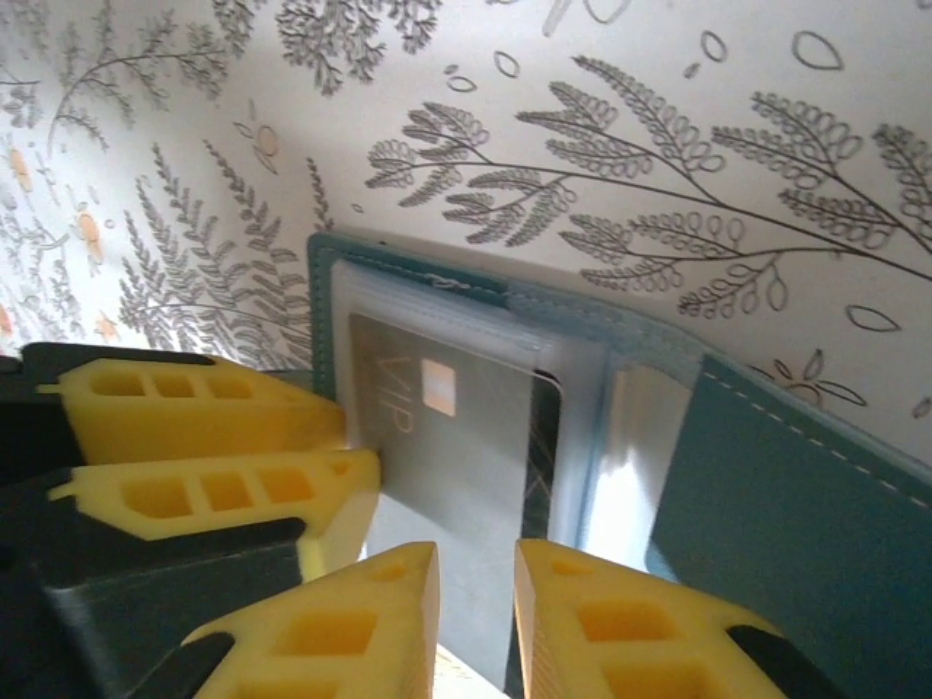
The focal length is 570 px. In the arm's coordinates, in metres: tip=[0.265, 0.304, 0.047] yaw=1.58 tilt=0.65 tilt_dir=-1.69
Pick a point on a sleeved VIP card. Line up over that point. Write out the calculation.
Sleeved VIP card: at (460, 425)
Where the gripper would land: (548, 496)
Error right in the image ≈ -0.022 m
Error up in the image ≈ 0.009 m
Image right, in the arm's axes = (cos(yaw), sin(yaw)) = (cos(1.58), sin(1.58)) = (-0.009, 1.000)
Image up, in the arm's axes = (-sin(yaw), cos(yaw)) = (-1.000, -0.009)
Move = error right × image right + error up × image up = -0.022 × (-0.009, 1.000) + 0.009 × (-1.000, -0.009) = (-0.009, -0.022) m
Target = tip + move = (0.265, 0.304) + (-0.009, -0.022) = (0.256, 0.282) m
Distance to move = √((-0.009)² + (-0.022)²) = 0.024 m
Lined up already (within 0.02 m)? 0.024 ≥ 0.02, so no
